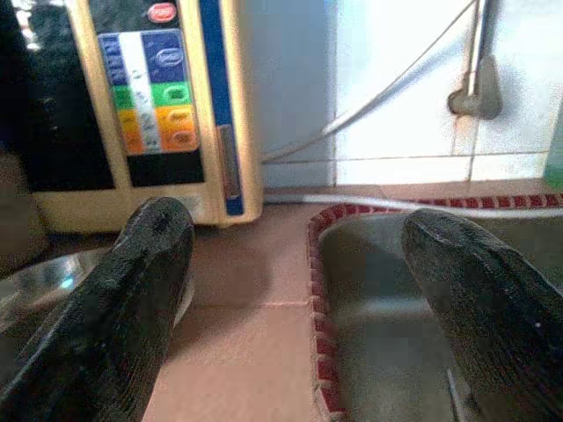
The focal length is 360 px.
**Question:** The spot at <313, 40> and the spot at <157, 130>: distance? [mm] A rough figure will do.
**Answer:** About 243 millimetres

**Question:** Estimate how far from the lens the spot at <313, 40> is. [mm] A rough figure will do.
**Answer:** About 445 millimetres

**Question:** Now determine: the spot at <221, 302> or the spot at <279, 244>, which is farther from the camera?
**Answer:** The spot at <279, 244>

